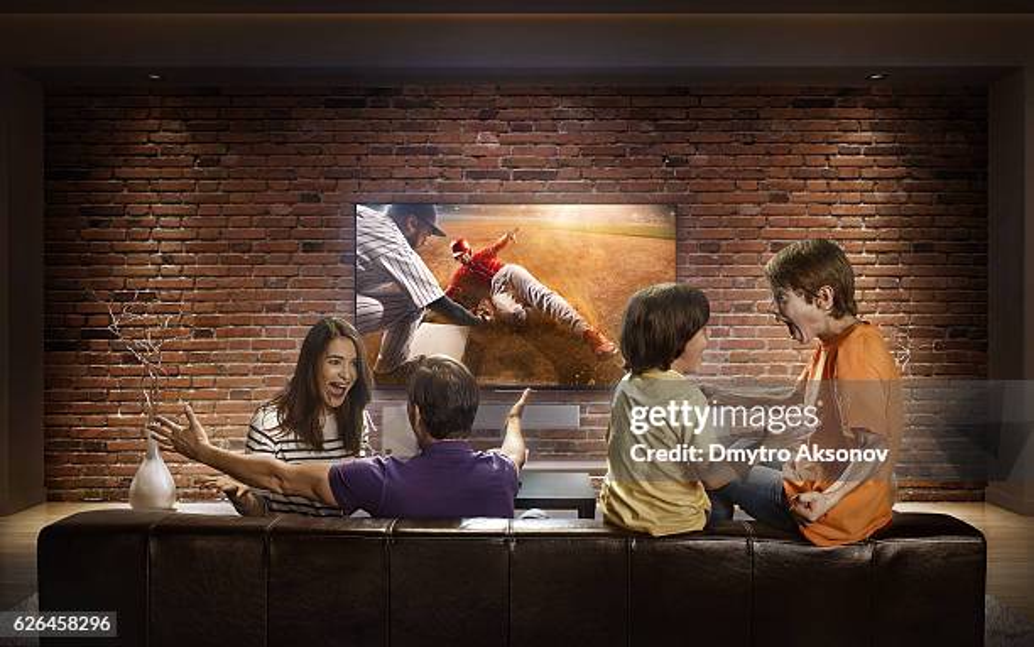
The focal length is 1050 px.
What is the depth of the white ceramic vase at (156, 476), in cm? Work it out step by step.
Opposite edges: (151, 433), (151, 510)
Actual span ~ 30.8 cm
Span in pixels = 510 - 433 = 77 px
Depth = focal length * actual span / span in pixels = 1050 * 30.8 / 77 = 420.0 cm
